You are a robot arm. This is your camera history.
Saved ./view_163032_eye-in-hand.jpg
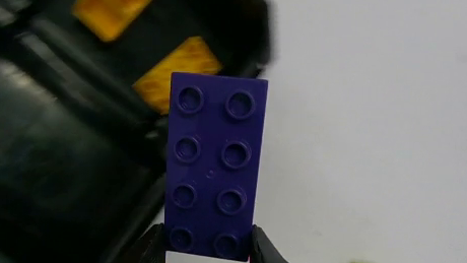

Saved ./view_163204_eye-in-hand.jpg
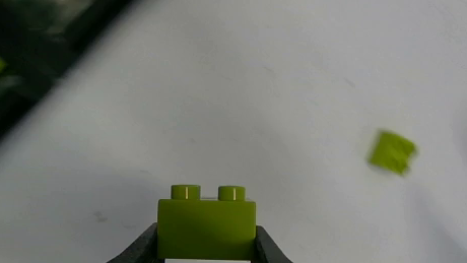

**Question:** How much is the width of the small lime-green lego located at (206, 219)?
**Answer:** 2.0 centimeters.

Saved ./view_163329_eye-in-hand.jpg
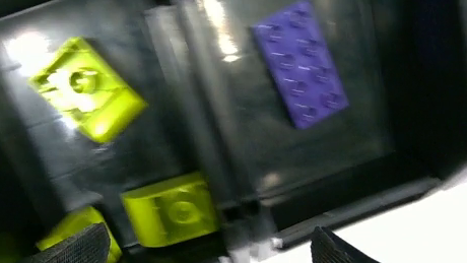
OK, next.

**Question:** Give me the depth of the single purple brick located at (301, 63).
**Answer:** 21.8 centimeters.

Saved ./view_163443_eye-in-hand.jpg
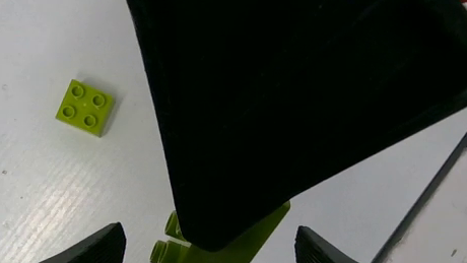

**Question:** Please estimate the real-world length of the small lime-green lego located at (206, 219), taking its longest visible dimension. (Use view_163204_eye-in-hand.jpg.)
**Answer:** 3.3 centimeters.

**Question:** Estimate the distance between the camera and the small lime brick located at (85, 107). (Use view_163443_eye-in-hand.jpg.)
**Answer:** 28.7 centimeters.

